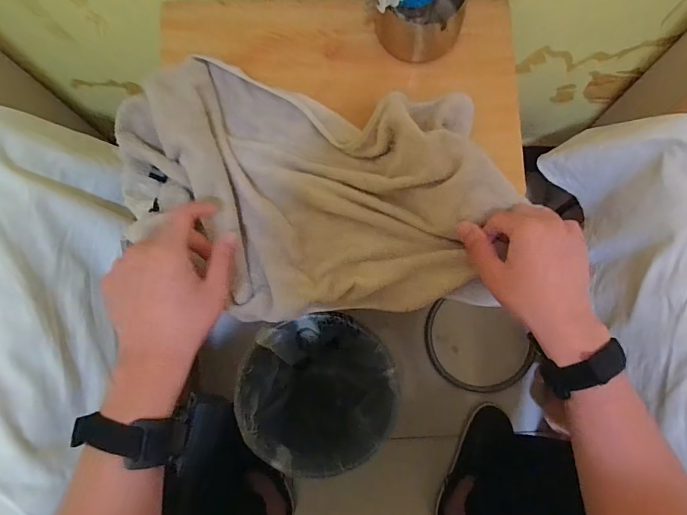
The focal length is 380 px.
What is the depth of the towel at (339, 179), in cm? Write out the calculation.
Opposite edges: (115, 138), (524, 200)
True span ≈ 41.8 cm
Span in pixels = √((524 - 115)² + (200 - 138)²) = 414 px
Distance from the camera = focal length × true span / span in pixels = 380 × 41.8 / 414 = 38.4 cm
